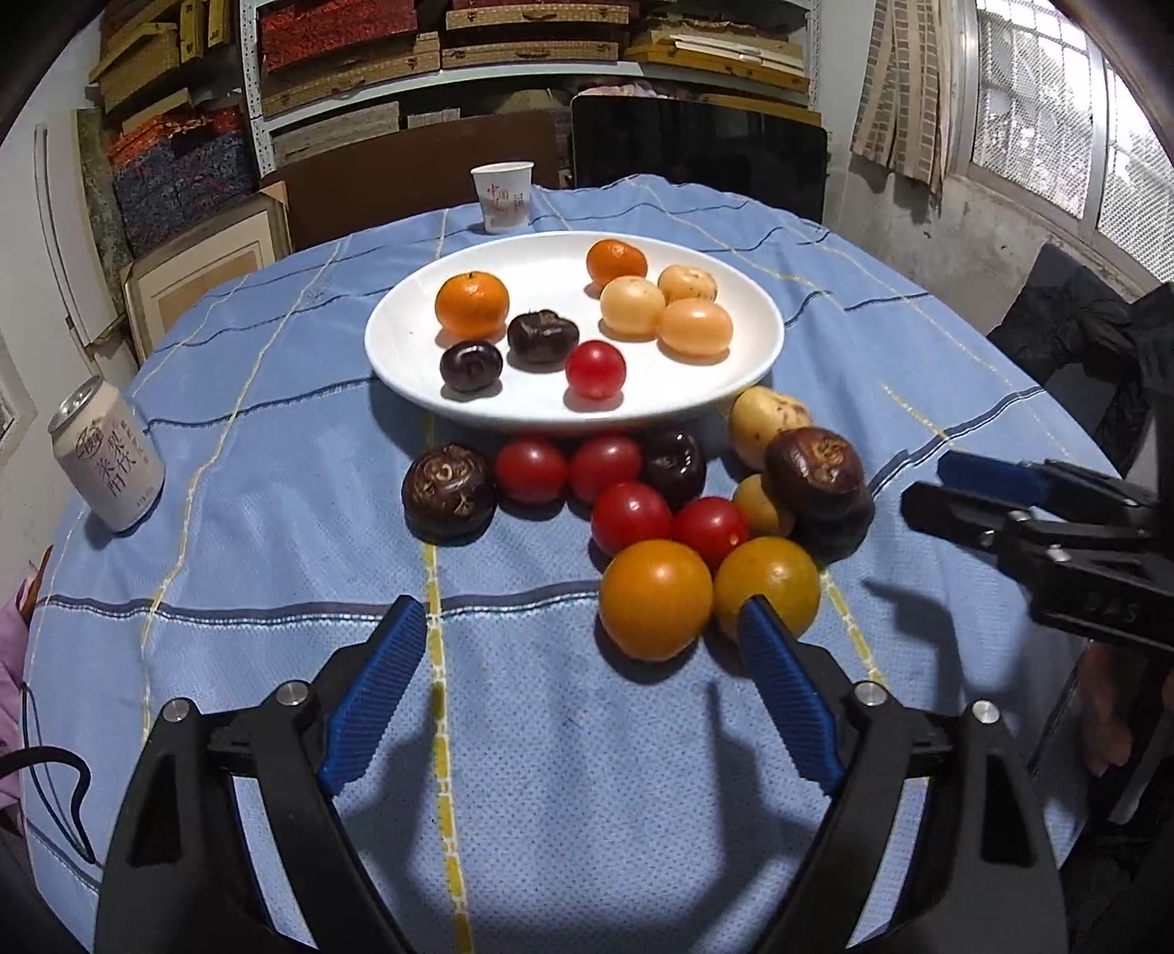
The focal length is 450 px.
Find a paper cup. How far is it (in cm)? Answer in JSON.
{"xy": [503, 195], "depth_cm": 43.3}
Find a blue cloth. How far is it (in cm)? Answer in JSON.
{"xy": [588, 771], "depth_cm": 11.9}
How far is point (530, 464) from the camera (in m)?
0.18
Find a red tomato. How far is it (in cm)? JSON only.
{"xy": [596, 369], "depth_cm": 21.0}
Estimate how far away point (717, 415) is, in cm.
23.2
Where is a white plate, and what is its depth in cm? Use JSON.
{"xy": [400, 346], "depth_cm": 25.6}
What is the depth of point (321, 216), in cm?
98.6
